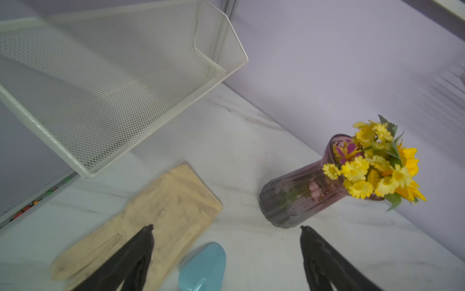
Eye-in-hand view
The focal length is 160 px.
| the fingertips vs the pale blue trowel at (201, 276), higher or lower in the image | higher |
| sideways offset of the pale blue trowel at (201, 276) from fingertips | 4.4 cm left |
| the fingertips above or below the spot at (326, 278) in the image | above |
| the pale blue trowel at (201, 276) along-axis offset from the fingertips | 7.9 cm |
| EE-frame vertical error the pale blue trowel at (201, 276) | 20.4 cm down |
